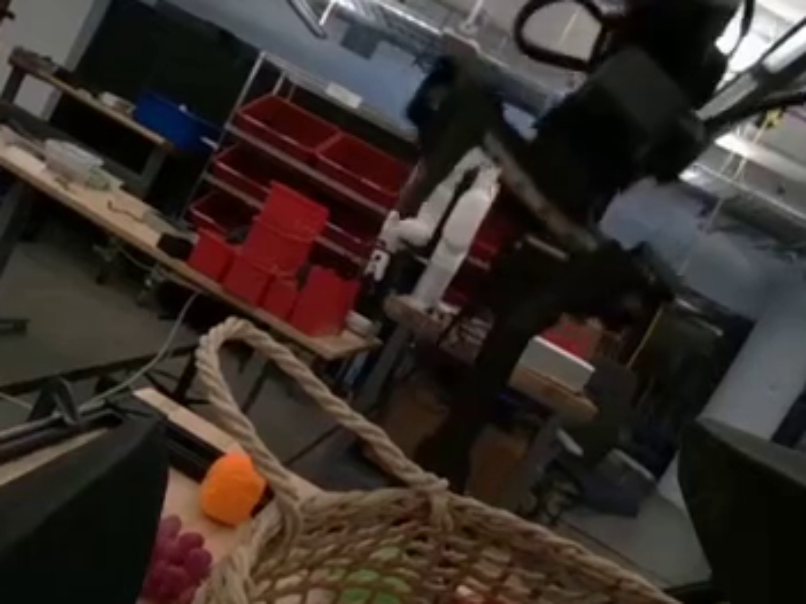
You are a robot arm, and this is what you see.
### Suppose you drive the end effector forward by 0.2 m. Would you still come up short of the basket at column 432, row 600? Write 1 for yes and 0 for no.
1

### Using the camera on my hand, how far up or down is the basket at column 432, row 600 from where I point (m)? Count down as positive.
+0.257

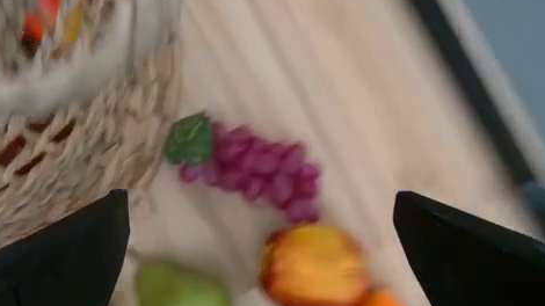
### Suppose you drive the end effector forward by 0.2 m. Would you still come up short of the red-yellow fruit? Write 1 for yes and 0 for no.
0

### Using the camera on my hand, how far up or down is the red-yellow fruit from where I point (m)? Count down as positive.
+0.137

